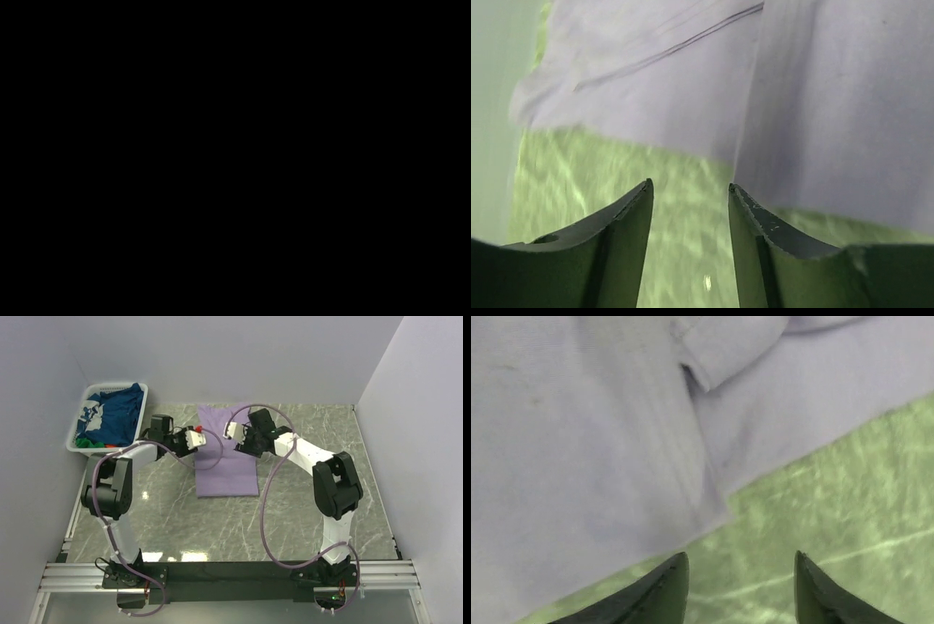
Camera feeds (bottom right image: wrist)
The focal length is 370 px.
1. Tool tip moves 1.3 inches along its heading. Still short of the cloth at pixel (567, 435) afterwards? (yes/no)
Yes.
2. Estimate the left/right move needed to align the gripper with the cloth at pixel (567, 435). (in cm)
left by 8
